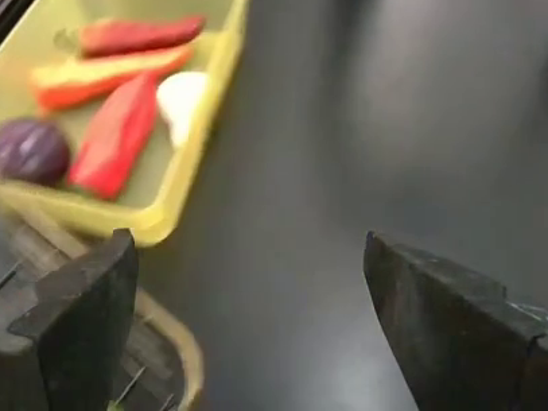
(1) So is the white garlic left of the fingers, or right of them?
Options: right | left
Solution: left
(2) tcp to the purple beet along the approach axis, how far
Options: 20.9 centimetres | 10.3 centimetres
Solution: 20.9 centimetres
(3) How big is the sideways gap from the hand to the purple beet, and which way?
Options: left 14.8 centimetres | right 14.8 centimetres
Solution: left 14.8 centimetres
(4) How far is the white garlic in front of your fingers, counting only the gripper's forward direction?
Options: 17.2 centimetres | 11.4 centimetres | 26.0 centimetres | 7.5 centimetres
Solution: 26.0 centimetres
